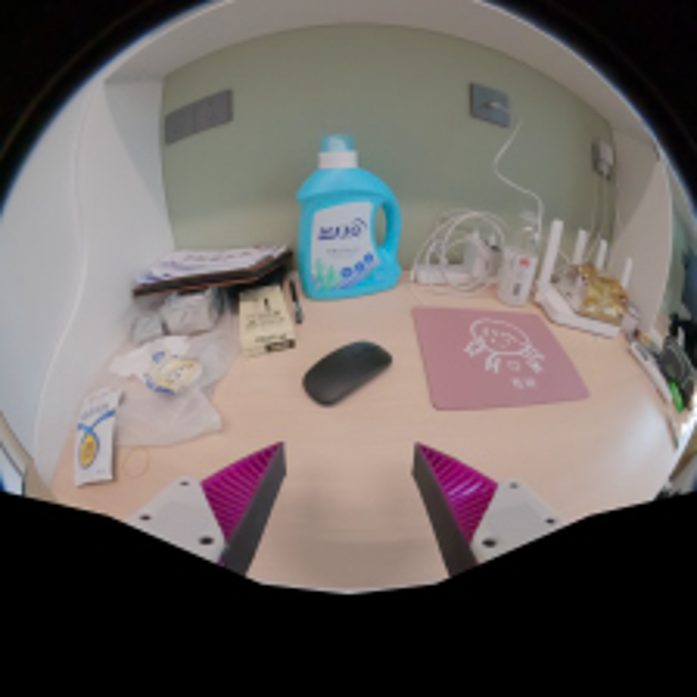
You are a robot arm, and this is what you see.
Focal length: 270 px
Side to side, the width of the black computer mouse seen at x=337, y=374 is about 0.05 m.
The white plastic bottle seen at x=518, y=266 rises 0.14 m from the table.
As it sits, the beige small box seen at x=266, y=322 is 0.03 m tall.
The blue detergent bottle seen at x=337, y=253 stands 0.26 m high.
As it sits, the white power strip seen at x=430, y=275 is 0.03 m tall.
